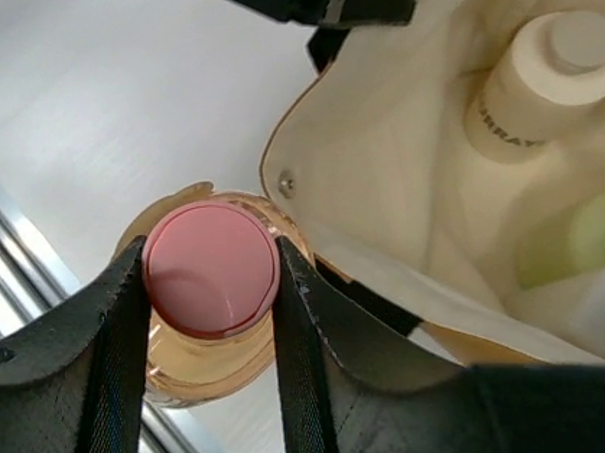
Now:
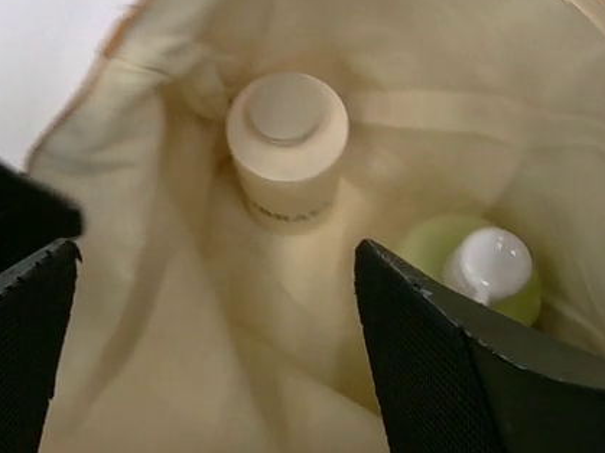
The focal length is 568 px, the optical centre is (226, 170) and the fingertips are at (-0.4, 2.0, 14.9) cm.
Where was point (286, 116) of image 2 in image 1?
[581, 45]
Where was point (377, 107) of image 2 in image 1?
out of view
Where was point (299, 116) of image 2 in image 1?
[592, 51]
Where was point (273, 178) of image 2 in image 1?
[535, 89]
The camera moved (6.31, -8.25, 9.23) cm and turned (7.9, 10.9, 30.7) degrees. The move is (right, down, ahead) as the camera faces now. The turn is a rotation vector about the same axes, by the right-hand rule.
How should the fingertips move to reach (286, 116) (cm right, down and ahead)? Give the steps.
In image 1: (581, 45)
Lens distortion: small
Without the rotation = (581, 45) rotated by (-7.9, -10.9, -30.7) degrees = (362, 11)
Disparity in y = 11 - 116 = -105 px
Pixels from centre = 11 - 170 = -159 px
Depth = (focal length * move down - pixels from centre * move ahead) / disparity = (568 * (-8.25) - (-159) * 9.23) / (-105) = (-4686 - (-1467.57)) / (-105) = -3218.43 / (-105) = 30.7 cm
Right of the camera = (x - centre x) * depth / focal length = (286 - 226) * 30.7 / 568 = 3.2 cm
Down from the camera = (y - centre y) * depth / focal length = (116 - 170) * 30.7 / 568 = -2.9 cm
From the fingertips = (right, down, depth) - fingertips = (3.2, -2.9, 30.7) - (-0.4, 2.0, 14.9) = (3.6, -4.9, 15.8) cm
Between the fingers? no
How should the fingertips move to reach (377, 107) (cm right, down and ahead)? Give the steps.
In image 1: out of view, so can't triangulate
Estimated depth: about 36.2 cm
Right of the camera = (x - centre x) * depth / focal length = (377 - 226) * 36.2 / 568 = 9.6 cm
Down from the camera = (y - centre y) * depth / focal length = (107 - 170) * 36.2 / 568 = -4.0 cm
From the fingertips = (right, down, depth) - fingertips = (9.6, -4.0, 36.2) - (-0.4, 2.0, 14.9) = (10.0, -6.0, 21.3) cm
Between the fingers? no
